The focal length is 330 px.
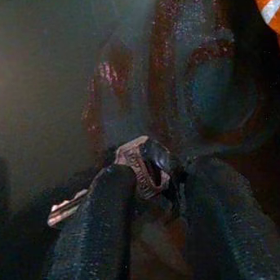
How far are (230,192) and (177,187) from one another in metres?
0.030

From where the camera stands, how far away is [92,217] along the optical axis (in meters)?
0.070

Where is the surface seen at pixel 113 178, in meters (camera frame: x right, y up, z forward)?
(-0.007, -0.010, 0.085)

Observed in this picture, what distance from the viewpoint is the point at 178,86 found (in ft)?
0.458

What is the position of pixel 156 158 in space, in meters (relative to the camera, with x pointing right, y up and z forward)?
(0.005, -0.006, 0.104)

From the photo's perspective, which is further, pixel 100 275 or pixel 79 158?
pixel 79 158

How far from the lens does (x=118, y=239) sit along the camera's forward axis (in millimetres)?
67

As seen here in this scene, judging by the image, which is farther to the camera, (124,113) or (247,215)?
(124,113)

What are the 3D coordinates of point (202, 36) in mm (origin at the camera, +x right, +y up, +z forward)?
(27, 45, 145)

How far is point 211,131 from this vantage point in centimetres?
14.1

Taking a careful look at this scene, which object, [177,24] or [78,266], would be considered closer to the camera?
[78,266]

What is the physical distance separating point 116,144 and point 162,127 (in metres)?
0.021

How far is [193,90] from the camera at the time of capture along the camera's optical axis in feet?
0.462

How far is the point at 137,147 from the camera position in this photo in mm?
104

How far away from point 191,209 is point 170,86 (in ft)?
0.210

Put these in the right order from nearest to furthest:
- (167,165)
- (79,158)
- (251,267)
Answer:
(251,267)
(167,165)
(79,158)

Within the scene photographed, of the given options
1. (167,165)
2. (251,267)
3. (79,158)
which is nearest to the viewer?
(251,267)

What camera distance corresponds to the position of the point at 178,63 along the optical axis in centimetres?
14.1

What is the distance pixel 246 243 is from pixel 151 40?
0.330 feet

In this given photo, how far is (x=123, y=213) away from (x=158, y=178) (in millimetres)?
31

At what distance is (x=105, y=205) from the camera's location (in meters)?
0.073

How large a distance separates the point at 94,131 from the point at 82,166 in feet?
0.049

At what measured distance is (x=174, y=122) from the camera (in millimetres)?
138
